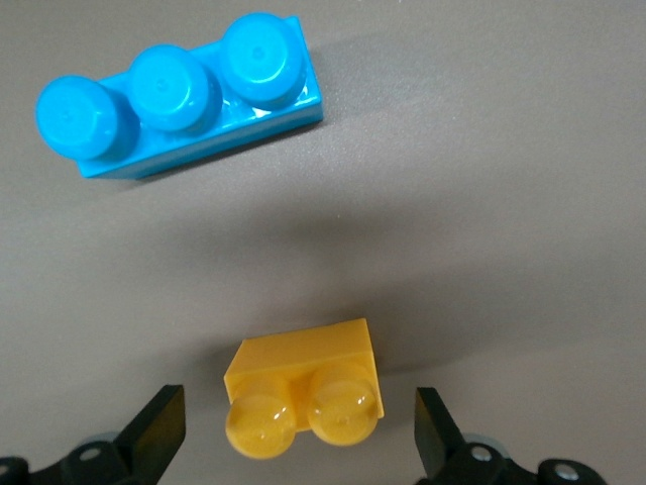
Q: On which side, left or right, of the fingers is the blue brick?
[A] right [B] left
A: [B]
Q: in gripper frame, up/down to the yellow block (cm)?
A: 1 centimetre up
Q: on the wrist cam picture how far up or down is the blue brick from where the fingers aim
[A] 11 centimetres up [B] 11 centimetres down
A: [A]
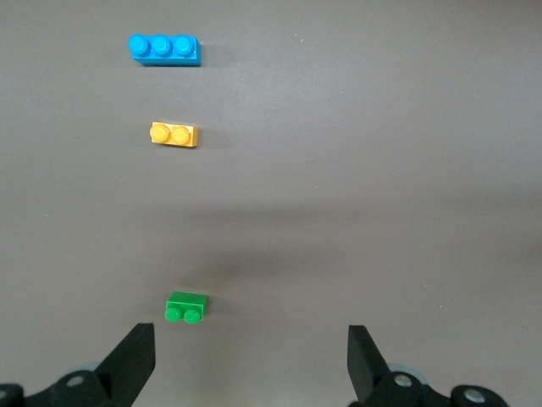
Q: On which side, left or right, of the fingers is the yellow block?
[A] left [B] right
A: [A]
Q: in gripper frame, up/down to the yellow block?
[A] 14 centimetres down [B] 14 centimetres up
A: [B]
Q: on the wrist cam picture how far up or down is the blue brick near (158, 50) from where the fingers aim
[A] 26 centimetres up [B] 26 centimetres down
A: [A]
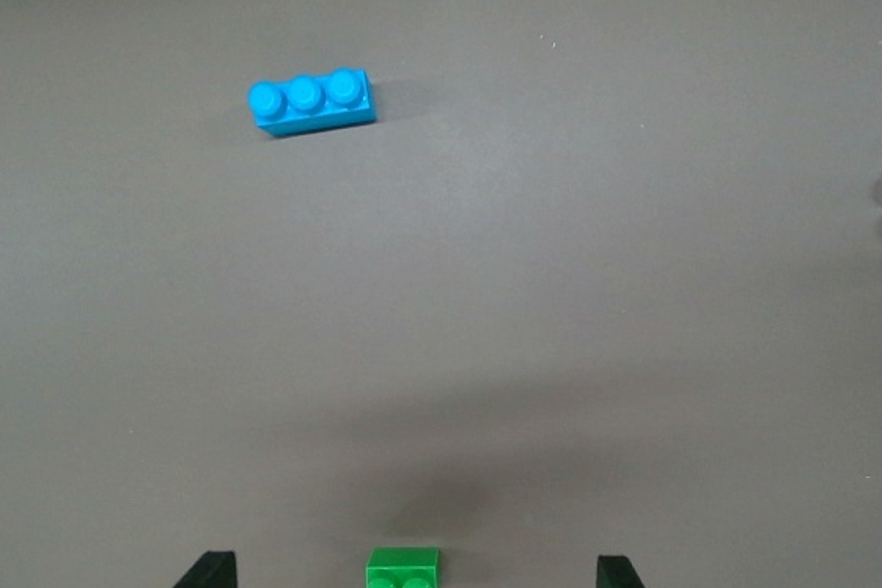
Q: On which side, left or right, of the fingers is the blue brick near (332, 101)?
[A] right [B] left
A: [B]
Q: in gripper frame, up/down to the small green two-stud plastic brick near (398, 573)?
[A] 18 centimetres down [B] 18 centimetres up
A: [A]
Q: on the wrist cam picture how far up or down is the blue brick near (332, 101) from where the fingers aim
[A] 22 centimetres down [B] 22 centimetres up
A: [B]
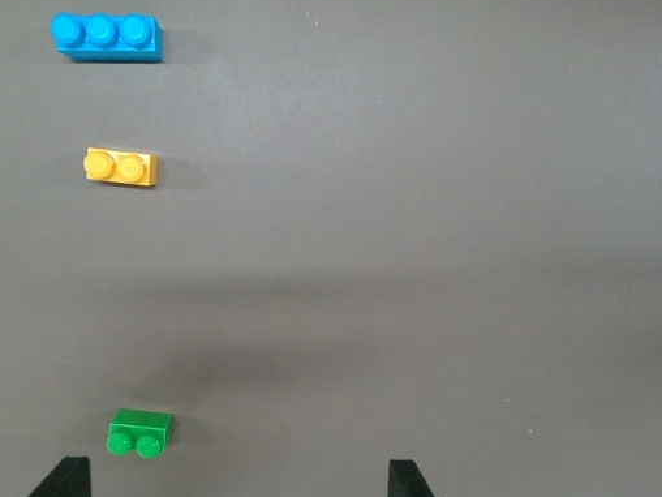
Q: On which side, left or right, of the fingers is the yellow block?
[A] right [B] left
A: [B]
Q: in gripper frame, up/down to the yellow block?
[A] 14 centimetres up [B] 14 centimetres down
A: [A]
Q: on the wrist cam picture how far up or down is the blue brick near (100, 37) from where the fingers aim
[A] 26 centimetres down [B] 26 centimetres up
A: [B]
